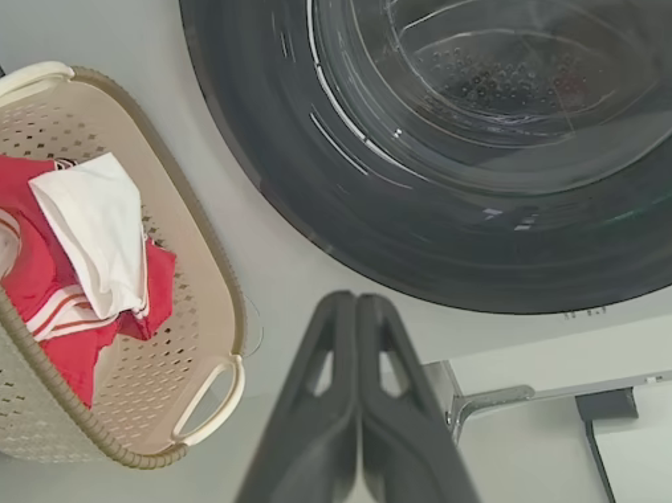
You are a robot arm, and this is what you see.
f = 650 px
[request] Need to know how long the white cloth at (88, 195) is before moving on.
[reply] 13.0 cm
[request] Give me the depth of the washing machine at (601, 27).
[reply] 48.7 cm
